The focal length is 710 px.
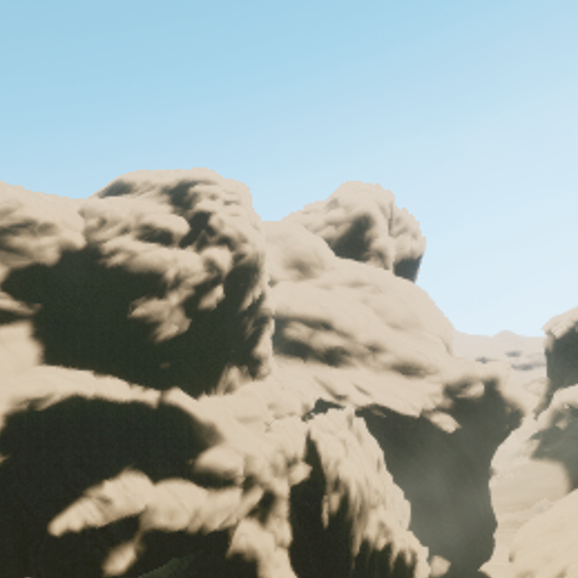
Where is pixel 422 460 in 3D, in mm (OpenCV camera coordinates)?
(12641, 15362, 66052)

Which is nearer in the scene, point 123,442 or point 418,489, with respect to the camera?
point 123,442

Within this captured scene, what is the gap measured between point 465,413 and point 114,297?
3562cm

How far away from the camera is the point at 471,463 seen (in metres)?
67.0

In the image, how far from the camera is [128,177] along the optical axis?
6042 cm

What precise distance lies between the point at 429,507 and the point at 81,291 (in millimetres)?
33140

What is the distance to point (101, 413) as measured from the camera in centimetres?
4410

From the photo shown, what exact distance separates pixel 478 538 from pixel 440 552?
6398 mm

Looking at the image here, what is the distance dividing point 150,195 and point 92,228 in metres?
5.51

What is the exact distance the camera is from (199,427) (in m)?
46.0

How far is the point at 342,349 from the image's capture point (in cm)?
7257

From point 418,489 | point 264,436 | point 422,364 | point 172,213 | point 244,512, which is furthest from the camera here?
point 422,364

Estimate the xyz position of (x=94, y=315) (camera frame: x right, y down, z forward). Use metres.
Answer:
(-11.60, 1.33, 49.14)

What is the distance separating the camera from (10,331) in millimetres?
48075

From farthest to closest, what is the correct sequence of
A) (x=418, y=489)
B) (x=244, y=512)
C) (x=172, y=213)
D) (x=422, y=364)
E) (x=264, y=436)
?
(x=422, y=364), (x=418, y=489), (x=172, y=213), (x=264, y=436), (x=244, y=512)

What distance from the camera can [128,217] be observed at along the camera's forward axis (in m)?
54.1

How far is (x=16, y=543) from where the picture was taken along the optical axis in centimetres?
4037

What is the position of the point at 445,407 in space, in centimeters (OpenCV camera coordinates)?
(1509, 1095, 6741)

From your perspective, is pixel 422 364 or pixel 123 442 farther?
pixel 422 364

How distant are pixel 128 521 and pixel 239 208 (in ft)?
77.3

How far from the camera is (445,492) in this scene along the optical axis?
63.7 m

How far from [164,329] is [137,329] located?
5.11ft
